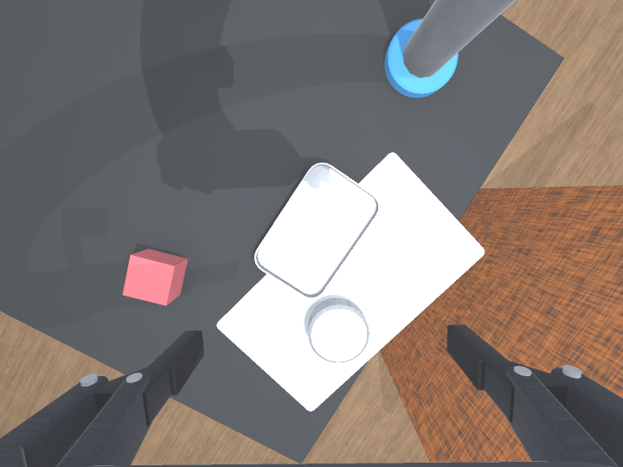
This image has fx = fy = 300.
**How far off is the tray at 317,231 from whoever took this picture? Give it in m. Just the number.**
0.429

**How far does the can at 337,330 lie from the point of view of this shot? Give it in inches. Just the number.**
16.3

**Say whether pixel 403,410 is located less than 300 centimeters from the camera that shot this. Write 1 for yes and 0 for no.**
1

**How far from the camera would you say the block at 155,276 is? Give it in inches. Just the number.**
15.5

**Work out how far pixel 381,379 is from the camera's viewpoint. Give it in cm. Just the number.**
123.4

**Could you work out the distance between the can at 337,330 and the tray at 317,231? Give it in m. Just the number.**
0.140

